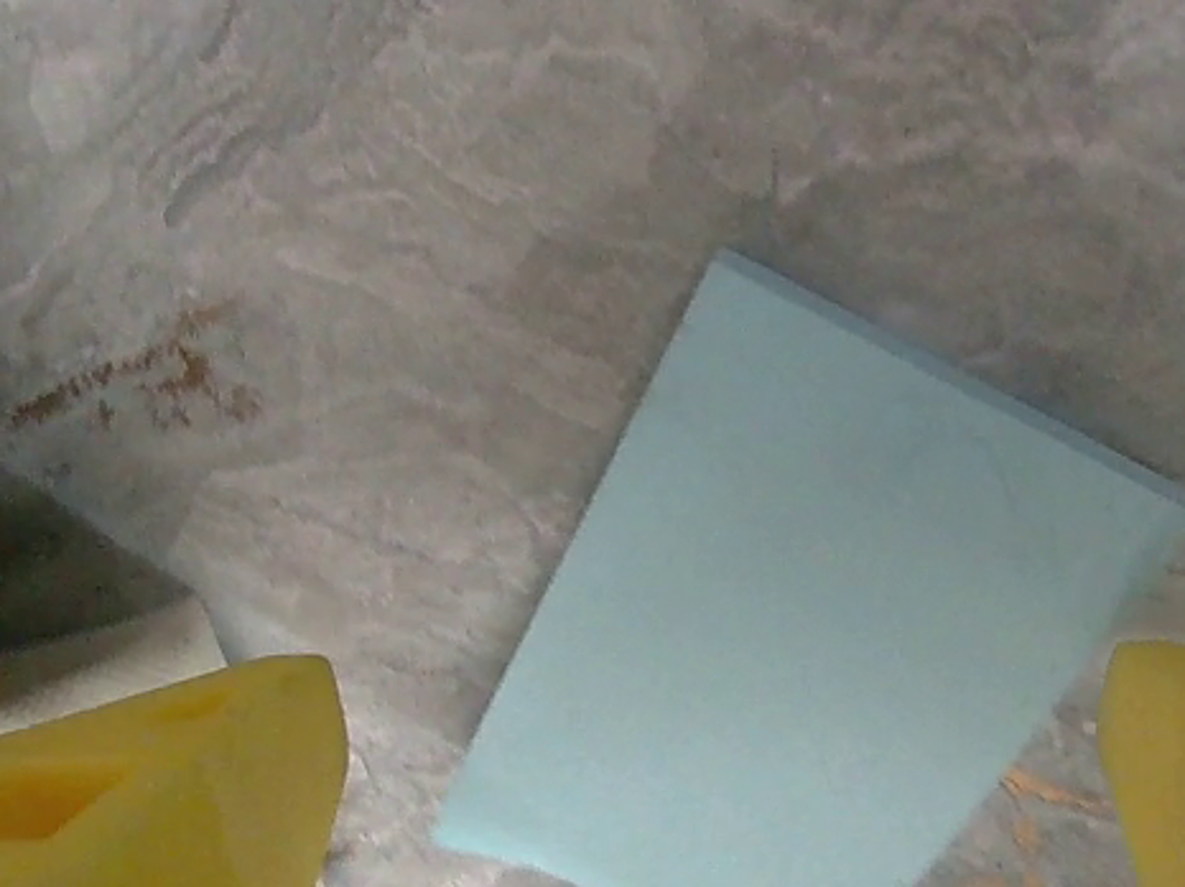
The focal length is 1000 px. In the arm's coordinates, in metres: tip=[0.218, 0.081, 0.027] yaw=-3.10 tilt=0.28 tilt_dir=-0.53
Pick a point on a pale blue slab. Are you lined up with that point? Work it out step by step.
Pale blue slab: pixel (847, 564)
Going straight down, the gripper lands at: (749, 626)
Offset right in the picture ≈ 0.009 m
Offset up in the picture ≈ 0.008 m
Picture right, in the arm's axes = (cos(yaw), sin(yaw)) = (cos(-3.10), sin(-3.10)) = (-0.999, -0.042)
Picture up, in the arm's axes = (-sin(yaw), cos(yaw)) = (0.042, -0.999)
Move = offset right · picture right + offset up · picture up = 0.009 · (-0.999, -0.042) + 0.008 · (0.042, -0.999) = (-0.009, -0.008) m
Target = tip + move = (0.218, 0.081) + (-0.009, -0.008) = (0.209, 0.073) m
Distance to move = √((-0.009)² + (-0.008)²) = 0.012 m
Lined up (within 0.02 m)? 0.012 < 0.02, so yes
